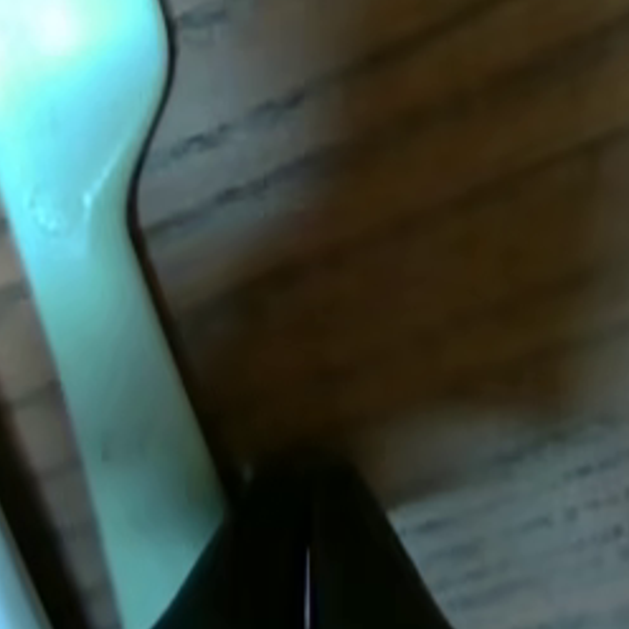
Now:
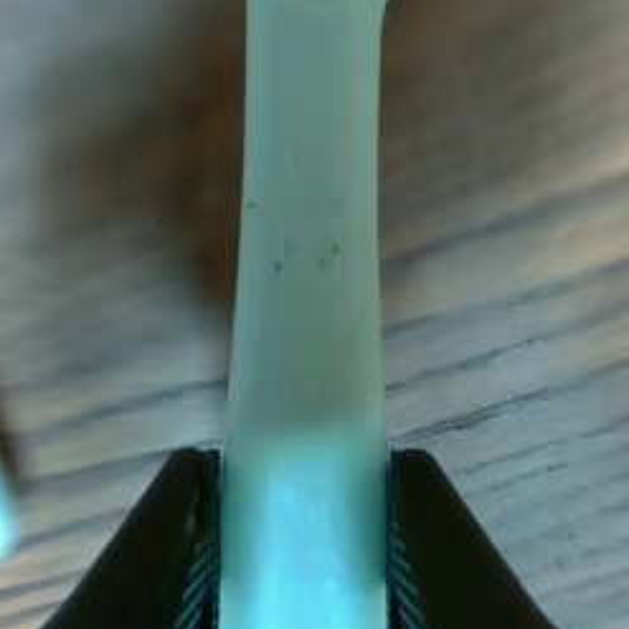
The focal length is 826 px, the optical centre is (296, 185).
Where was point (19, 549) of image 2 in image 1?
out of view
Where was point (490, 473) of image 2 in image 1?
out of view
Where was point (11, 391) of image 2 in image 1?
out of view
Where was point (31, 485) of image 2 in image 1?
out of view
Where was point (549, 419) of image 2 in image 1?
out of view
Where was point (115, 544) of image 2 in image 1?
on the gripper
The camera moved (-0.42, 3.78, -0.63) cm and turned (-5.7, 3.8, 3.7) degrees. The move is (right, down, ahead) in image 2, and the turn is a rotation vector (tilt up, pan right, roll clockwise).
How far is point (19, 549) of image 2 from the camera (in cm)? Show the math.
Same point in image 1: out of view, so can't triangulate
Depth by eye ≈ 13.0 cm
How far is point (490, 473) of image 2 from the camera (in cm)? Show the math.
Same point in image 1: out of view, so can't triangulate
Depth by eye ≈ 12.7 cm
